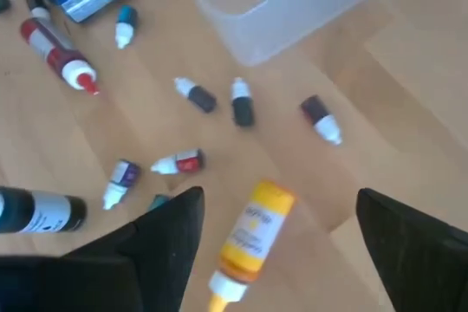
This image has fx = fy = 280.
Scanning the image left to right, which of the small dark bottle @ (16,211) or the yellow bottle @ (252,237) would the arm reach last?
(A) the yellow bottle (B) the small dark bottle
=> (A) the yellow bottle
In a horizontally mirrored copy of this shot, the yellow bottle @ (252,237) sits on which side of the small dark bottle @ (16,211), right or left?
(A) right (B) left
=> (B) left
